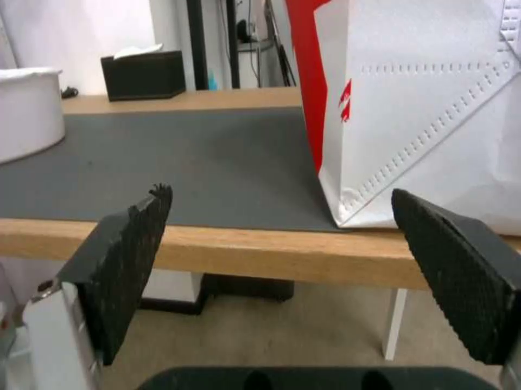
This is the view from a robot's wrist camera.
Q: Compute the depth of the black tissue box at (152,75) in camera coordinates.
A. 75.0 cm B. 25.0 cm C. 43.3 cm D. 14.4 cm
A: A. 75.0 cm
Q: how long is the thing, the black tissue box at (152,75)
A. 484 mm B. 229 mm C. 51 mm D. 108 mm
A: B. 229 mm
